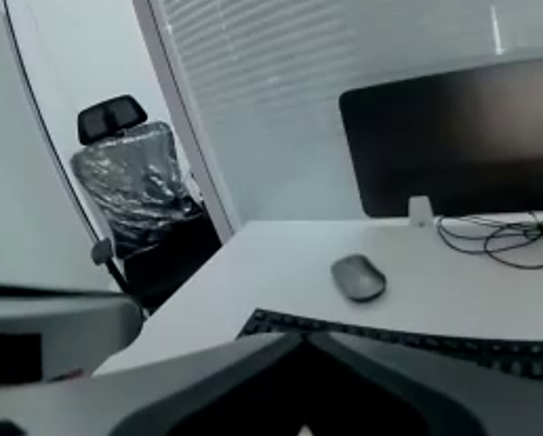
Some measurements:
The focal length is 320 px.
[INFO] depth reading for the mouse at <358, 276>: 44.7 cm
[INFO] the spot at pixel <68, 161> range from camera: 138.6 cm
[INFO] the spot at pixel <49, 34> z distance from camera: 134.6 cm
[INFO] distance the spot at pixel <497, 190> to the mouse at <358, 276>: 25.9 cm
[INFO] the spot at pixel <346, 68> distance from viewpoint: 49.1 cm
